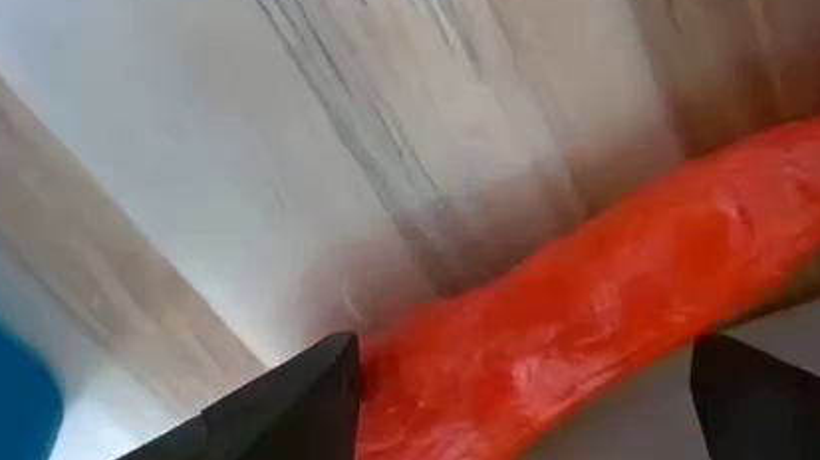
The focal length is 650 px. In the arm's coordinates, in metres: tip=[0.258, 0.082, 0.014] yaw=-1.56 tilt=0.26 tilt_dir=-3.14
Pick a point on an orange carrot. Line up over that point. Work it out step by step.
Orange carrot: at (495, 359)
Spot straight below the gripper: (528, 366)
Error right in the image ~ -0.006 m
Error up in the image ~ 0.000 m
Image right, in the arm's axes = (cos(yaw), sin(yaw)) = (cos(-1.56), sin(-1.56)) = (0.011, -1.000)
Image up, in the arm's axes = (-sin(yaw), cos(yaw)) = (1.000, 0.011)
Move = error right * image right + error up * image up = -0.006 * (0.011, -1.000) + 0.000 * (1.000, 0.011) = (0.000, 0.006) m
Goal = tip + move = (0.258, 0.082) + (0.000, 0.006) = (0.258, 0.088) m
Distance to move = sqrt(0.000**2 + 0.006**2) = 0.006 m
Lined up to begin with (within 0.02 m)? 0.006 < 0.02, so yes
